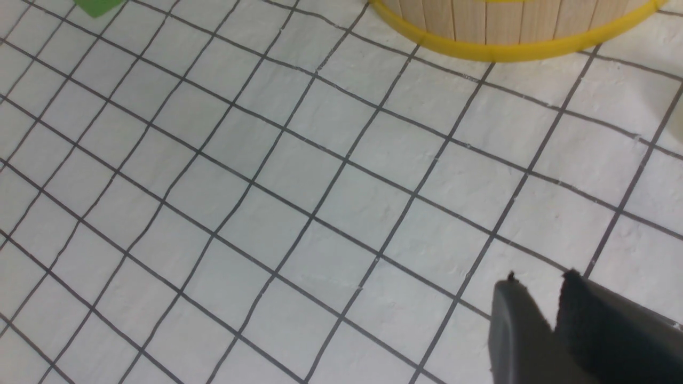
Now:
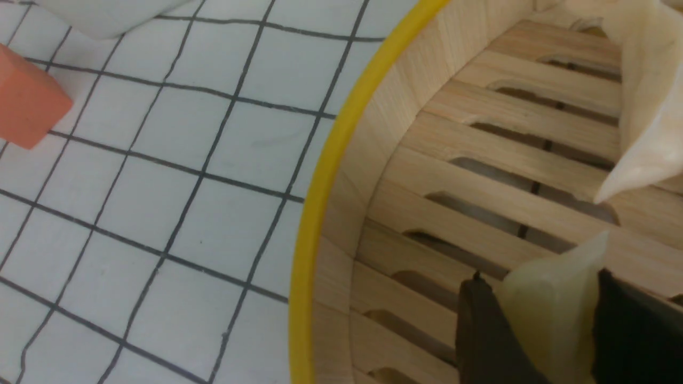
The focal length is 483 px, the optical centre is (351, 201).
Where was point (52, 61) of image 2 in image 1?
out of view
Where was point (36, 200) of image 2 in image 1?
out of view
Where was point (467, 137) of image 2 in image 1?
out of view
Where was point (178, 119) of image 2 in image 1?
out of view
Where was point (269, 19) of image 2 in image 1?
out of view
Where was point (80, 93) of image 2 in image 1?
out of view
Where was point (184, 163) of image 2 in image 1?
out of view
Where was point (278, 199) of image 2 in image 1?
out of view
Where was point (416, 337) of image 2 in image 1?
out of view
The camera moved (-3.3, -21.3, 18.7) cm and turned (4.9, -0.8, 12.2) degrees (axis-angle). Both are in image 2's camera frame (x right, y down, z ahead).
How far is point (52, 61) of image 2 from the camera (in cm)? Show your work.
Same point in image 1: out of view, so can't triangulate
Depth ≈ 31.6 cm
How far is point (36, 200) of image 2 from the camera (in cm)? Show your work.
Same point in image 1: out of view, so can't triangulate
Depth ≈ 27.6 cm
